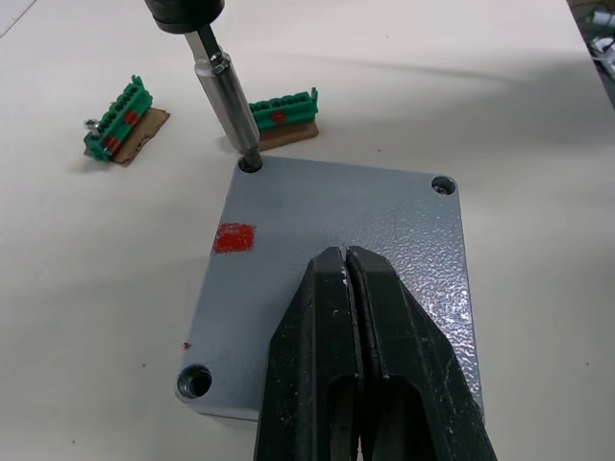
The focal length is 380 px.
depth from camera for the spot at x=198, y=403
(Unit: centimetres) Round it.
8 centimetres.
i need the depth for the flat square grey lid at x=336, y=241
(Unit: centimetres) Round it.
10 centimetres.
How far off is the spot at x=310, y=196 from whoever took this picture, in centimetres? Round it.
11 centimetres.
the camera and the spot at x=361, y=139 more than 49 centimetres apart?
Nope.
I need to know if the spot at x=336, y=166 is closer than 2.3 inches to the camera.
Nope.
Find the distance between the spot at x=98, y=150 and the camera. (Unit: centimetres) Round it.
18 centimetres.
